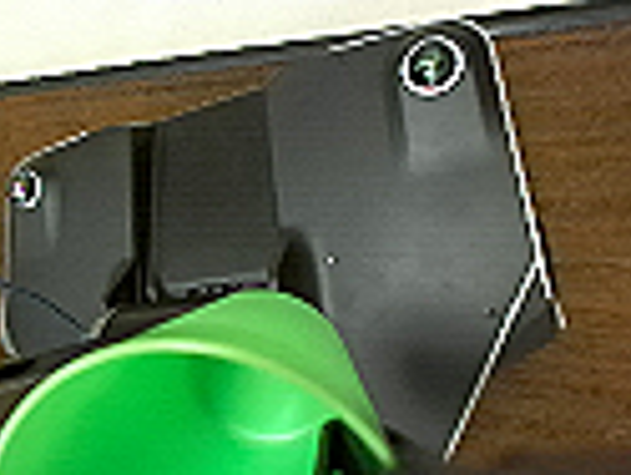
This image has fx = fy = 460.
Along the camera's viewing axis, the bright green bowl at pixel [199, 391] is 16.6 cm out.
Along the camera's viewing axis, the spot at [169, 336] is 10.7 cm out.
Along the camera's viewing axis, the spot at [275, 285] is 45.1 cm out.
Along the camera's viewing axis, the spot at [164, 376] is 15.1 cm out.
